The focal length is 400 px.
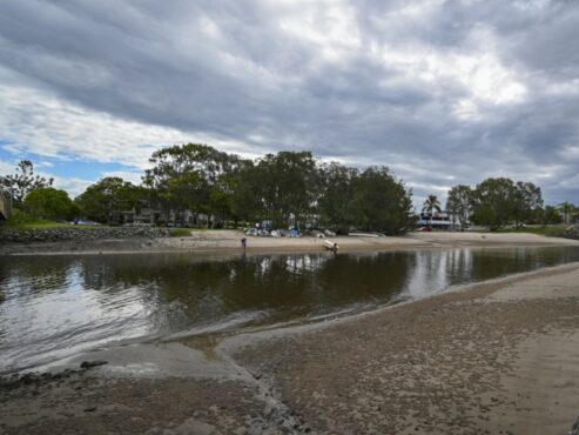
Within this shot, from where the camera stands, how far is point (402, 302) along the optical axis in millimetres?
16200

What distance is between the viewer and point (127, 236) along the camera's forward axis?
5458cm

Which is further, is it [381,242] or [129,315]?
[381,242]

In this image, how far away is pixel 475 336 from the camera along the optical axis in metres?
9.51

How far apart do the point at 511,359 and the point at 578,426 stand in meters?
4.27

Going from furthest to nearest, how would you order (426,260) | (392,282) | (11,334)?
(426,260) → (392,282) → (11,334)

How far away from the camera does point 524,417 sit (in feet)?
16.9

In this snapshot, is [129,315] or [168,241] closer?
[129,315]

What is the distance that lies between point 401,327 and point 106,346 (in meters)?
8.13

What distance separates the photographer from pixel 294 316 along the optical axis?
47.9ft

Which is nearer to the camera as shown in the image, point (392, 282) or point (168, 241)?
point (392, 282)

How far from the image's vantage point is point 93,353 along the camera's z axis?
35.6ft

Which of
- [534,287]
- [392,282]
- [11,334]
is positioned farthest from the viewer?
[392,282]

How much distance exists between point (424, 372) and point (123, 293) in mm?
16199

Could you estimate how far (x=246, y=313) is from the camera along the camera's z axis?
1534cm

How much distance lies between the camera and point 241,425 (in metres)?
5.88

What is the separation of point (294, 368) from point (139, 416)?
312 centimetres

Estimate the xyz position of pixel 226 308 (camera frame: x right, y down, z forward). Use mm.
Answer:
(-2320, 3561, 16193)

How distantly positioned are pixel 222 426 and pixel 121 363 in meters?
4.64

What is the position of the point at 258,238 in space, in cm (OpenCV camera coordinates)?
(-377, 290, 5717)

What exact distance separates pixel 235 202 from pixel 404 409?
2601 inches

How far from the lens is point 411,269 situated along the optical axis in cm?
2926

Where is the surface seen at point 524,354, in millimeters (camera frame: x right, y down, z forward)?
(5030, 2939, 7786)
